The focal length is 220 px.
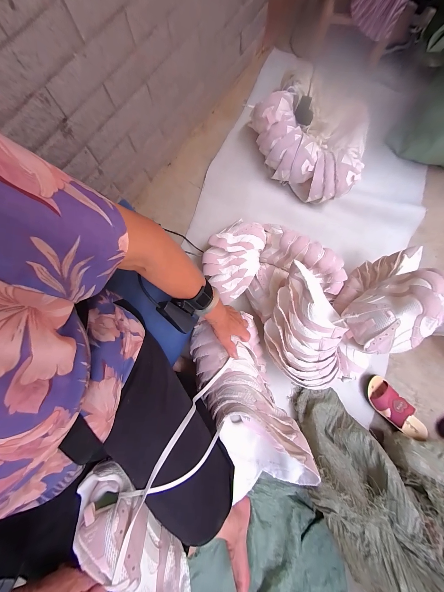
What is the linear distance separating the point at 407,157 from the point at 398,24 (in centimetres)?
52.2

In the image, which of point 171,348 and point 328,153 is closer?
point 171,348

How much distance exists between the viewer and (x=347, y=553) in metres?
0.485

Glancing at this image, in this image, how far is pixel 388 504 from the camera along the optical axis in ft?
1.727

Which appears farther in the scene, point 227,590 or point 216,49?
point 216,49

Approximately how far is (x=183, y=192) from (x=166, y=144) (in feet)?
0.519

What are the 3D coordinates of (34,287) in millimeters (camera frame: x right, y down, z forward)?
(-135, -6, 158)

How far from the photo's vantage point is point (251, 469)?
1.967 ft

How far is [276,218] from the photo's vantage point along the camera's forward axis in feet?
2.565

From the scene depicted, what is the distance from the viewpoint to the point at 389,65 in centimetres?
95.5

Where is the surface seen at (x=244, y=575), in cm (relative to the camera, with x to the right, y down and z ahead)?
(5.6, 69.2, 54.1)

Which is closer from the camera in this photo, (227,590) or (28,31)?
(28,31)

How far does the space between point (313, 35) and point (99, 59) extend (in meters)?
0.925

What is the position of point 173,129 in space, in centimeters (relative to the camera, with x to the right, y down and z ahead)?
(-16.4, -55.7, 73.3)

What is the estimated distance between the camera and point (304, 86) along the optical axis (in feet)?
2.352

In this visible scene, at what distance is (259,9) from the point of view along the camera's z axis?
30.92 inches

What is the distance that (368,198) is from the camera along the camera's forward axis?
0.809m

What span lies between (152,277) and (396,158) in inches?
42.83

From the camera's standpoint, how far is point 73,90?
45.8 centimetres

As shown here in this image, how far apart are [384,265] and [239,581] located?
0.899 m

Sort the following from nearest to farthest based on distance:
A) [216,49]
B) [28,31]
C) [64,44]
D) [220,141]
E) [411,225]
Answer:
[28,31]
[64,44]
[216,49]
[411,225]
[220,141]

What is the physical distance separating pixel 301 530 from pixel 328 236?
2.999 feet

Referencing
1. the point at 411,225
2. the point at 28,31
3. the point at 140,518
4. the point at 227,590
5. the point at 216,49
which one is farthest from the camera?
the point at 411,225
